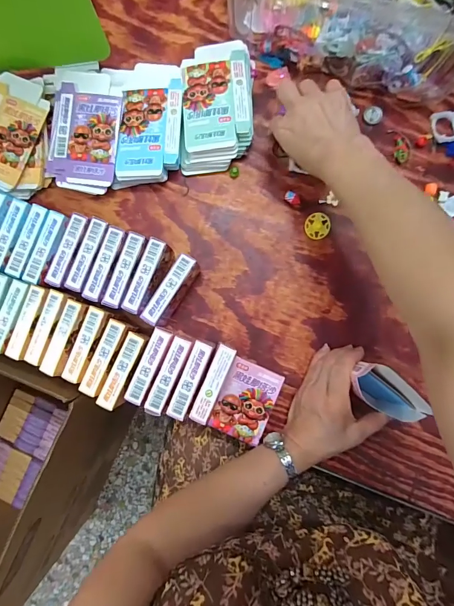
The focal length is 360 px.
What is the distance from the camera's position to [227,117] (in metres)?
0.463

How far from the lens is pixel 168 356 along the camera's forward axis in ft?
1.333

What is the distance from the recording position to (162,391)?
15.90 inches

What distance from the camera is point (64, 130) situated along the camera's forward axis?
0.460 metres

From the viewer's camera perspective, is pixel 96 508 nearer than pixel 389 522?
No

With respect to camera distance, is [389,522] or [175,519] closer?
[175,519]

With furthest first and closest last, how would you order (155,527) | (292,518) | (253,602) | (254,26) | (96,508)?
(96,508)
(254,26)
(292,518)
(155,527)
(253,602)

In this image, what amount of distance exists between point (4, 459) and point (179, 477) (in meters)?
0.764

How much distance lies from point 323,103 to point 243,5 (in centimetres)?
23.6

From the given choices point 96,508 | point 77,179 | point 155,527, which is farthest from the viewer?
point 96,508

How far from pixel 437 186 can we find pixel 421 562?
42.2cm

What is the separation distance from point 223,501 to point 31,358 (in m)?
0.271

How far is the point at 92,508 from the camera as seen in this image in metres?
1.034

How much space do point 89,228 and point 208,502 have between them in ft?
1.086

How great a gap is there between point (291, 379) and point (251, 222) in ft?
0.698

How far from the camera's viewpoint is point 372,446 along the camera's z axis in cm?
46.4

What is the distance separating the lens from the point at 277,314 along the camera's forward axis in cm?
47.8

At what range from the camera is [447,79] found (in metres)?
0.472

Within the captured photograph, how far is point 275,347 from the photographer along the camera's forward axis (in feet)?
1.552

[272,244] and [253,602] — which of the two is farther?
[272,244]

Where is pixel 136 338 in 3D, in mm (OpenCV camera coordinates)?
(-107, 41, 406)

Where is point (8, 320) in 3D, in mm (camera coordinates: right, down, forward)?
(-269, 22, 411)

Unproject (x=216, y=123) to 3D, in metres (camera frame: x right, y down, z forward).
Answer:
(-0.016, -0.229, 0.462)
